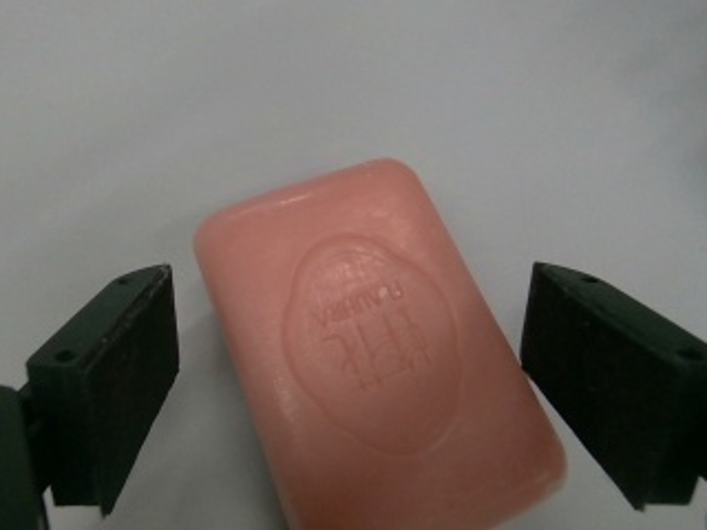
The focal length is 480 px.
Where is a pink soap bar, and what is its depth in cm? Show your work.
Pixel: (409, 440)
Edges: (250, 404), (494, 320)
Span in the image = √((494 − 250)² + (404 − 320)²) = 258 px
Real span ≈ 5.2 cm
Depth = focal length × real span / span in the image = 480 × 5.2 / 258 = 9.7 cm
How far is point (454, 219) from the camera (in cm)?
13.4
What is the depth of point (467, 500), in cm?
8.6
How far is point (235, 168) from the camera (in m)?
0.138
